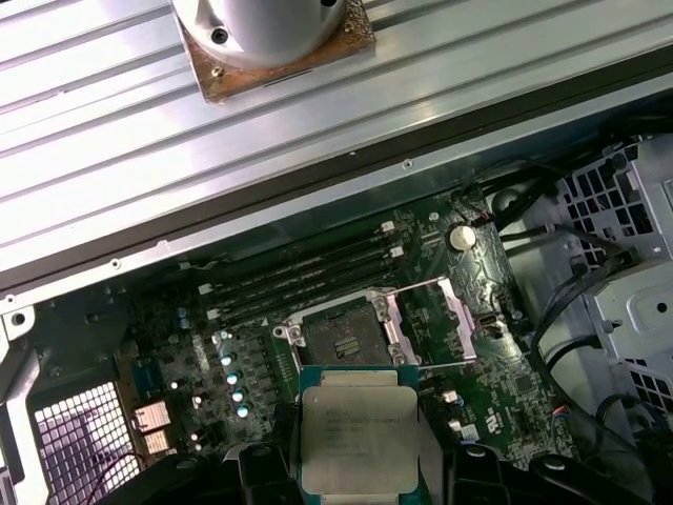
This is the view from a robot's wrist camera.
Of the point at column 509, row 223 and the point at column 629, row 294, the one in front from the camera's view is the point at column 629, row 294.
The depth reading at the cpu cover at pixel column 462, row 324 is 0.28m.
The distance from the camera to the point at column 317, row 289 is 0.33m.
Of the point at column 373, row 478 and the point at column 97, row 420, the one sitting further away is the point at column 97, row 420.
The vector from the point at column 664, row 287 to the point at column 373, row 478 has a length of 0.21m.
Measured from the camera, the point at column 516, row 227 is 0.35m away.
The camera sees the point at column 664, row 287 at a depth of 0.25m.
